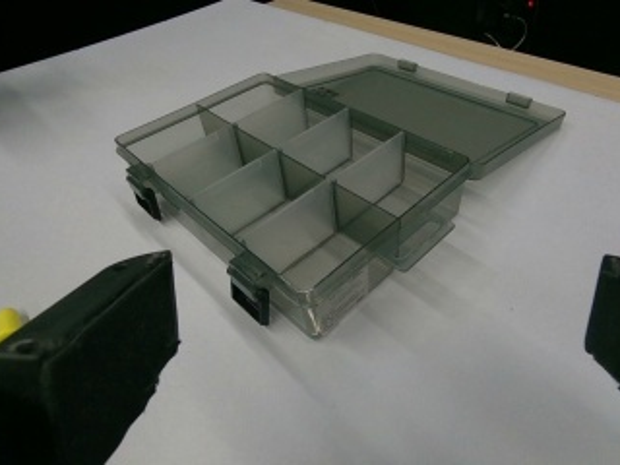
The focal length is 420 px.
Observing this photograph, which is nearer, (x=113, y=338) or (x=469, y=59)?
(x=113, y=338)

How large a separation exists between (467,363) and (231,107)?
25.5 cm

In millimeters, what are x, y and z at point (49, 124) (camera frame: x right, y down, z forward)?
(-249, -103, 420)

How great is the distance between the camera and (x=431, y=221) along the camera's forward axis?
0.212 meters

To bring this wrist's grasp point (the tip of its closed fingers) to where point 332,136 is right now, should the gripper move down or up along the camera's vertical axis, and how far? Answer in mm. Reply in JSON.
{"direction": "up", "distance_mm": 73}

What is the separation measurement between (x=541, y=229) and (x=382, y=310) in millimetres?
111

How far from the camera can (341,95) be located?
1.236 feet

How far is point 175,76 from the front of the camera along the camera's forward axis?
470mm

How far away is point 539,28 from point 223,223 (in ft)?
5.019

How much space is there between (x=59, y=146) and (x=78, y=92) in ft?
0.382

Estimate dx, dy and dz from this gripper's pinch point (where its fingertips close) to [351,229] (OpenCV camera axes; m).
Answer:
(0.008, -0.008, 0.135)

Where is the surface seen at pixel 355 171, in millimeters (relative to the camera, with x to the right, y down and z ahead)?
(27, -36, 246)

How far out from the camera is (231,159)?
302 mm

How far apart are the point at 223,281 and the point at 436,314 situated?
4.70 inches

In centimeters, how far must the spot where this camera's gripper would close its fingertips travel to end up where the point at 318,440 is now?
10.2

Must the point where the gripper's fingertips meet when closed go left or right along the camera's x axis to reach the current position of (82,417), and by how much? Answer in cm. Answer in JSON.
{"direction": "left", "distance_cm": 4.9}

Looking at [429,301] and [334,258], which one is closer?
[429,301]

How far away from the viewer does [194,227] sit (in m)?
0.266

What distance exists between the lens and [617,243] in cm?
22.5

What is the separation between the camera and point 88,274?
26.5 cm

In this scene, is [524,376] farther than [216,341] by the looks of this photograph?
No

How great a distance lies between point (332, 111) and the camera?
0.307 meters

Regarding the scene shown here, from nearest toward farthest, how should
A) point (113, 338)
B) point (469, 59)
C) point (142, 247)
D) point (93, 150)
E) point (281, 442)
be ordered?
1. point (113, 338)
2. point (281, 442)
3. point (142, 247)
4. point (93, 150)
5. point (469, 59)

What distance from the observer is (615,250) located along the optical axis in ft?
0.730

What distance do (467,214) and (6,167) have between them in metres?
0.373

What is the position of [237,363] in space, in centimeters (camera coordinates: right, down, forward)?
(-3.5, 6.3, 20.6)

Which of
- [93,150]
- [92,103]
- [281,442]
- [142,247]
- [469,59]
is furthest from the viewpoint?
[92,103]
